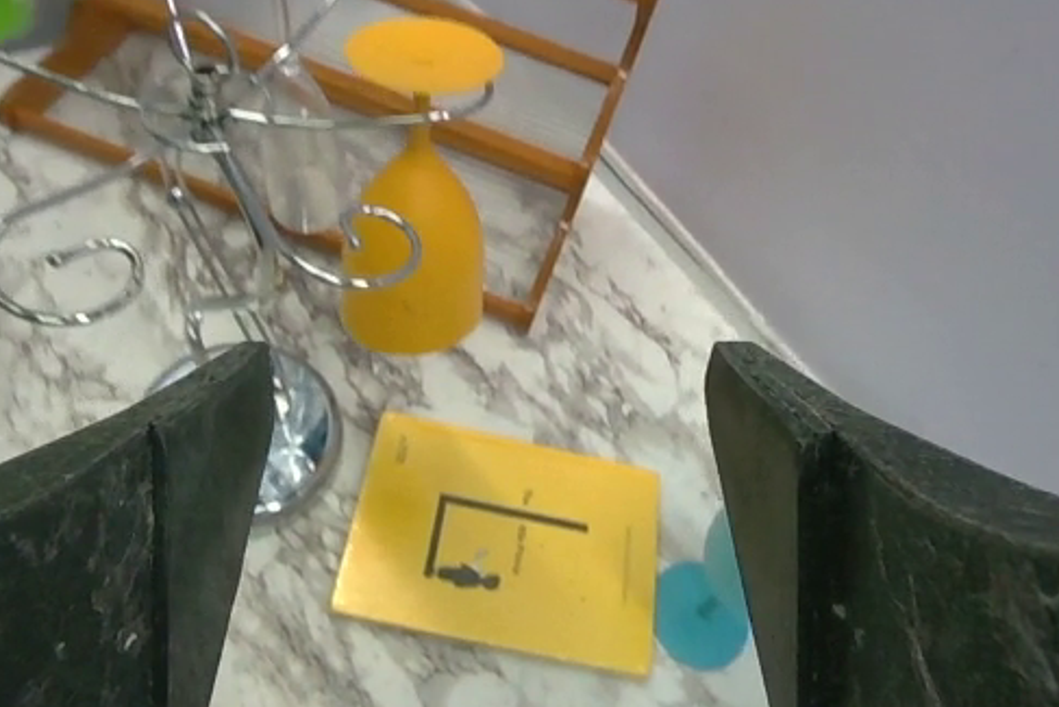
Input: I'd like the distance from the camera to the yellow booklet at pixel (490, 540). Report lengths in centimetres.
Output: 59.5 centimetres from the camera.
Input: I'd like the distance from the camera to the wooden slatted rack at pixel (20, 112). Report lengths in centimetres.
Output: 73.1 centimetres from the camera.
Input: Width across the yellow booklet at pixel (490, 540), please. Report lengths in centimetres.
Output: It's about 14.3 centimetres across.
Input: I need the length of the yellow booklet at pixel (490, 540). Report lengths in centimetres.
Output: Best guess, 21.4 centimetres.
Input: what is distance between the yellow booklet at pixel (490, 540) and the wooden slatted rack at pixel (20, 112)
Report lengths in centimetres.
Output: I get 53.9 centimetres.
